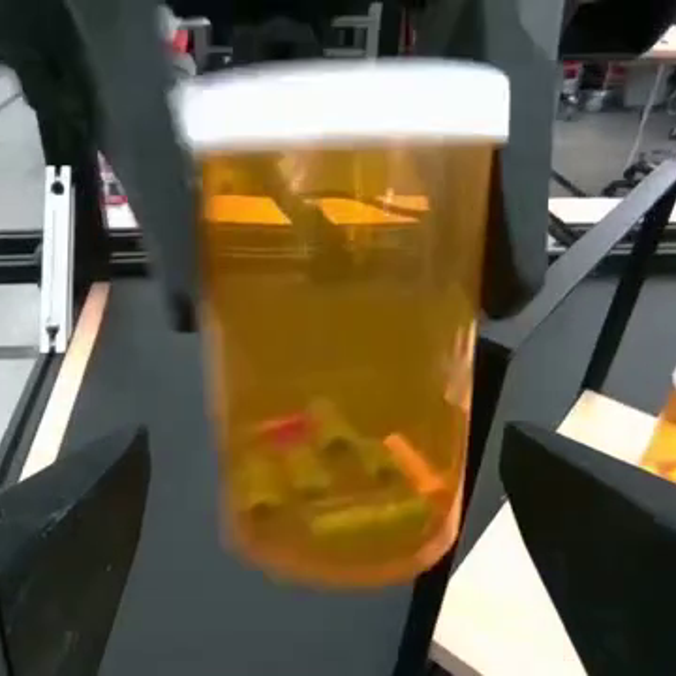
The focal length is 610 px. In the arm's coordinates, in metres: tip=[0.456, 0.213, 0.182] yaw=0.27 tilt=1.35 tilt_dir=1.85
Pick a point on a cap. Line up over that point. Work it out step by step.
Cap: pixel (342, 107)
Going straight down, the gripper lands at: (325, 443)
Gap right in the picture: about 0.000 m
Gap up in the picture: about -0.007 m, ignoring height (the point only appears above the landing spot because of the viewpoint)
Picture right, in the arm's axes = (cos(yaw), sin(yaw)) = (cos(0.27), sin(0.27)) = (0.964, 0.267)
Picture up, in the arm's axes = (-sin(yaw), cos(yaw)) = (-0.267, 0.964)
Move = gap right * picture right + gap up * picture up = 0.000 * (0.964, 0.267) + (-0.007) * (-0.267, 0.964) = (0.002, -0.007) m
Target = tip + move = (0.456, 0.213) + (0.002, -0.007) = (0.458, 0.206) m
Length of the move = sqrt(0.002^2 + (-0.007)^2) = 0.007 m
Lined up before the move (within 0.02 m)? 0.007 < 0.02, so yes
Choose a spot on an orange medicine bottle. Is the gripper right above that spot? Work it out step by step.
Orange medicine bottle: pixel (348, 357)
Going straight down, the gripper lands at: (325, 443)
Gap right in the picture: about 0.002 m
Gap up in the picture: about -0.013 m, ignoring height (the point only appears above the landing spot because of the viewpoint)
Picture right, in the arm's axes = (cos(yaw), sin(yaw)) = (cos(0.27), sin(0.27)) = (0.964, 0.267)
Picture up, in the arm's axes = (-sin(yaw), cos(yaw)) = (-0.267, 0.964)
Move = gap right * picture right + gap up * picture up = 0.002 * (0.964, 0.267) + (-0.013) * (-0.267, 0.964) = (0.005, -0.012) m
Target = tip + move = (0.456, 0.213) + (0.005, -0.012) = (0.461, 0.201) m
Length of the move = sqrt(0.005^2 + (-0.012)^2) = 0.013 m
Lined up (within 0.02 m)? 0.013 < 0.02, so yes
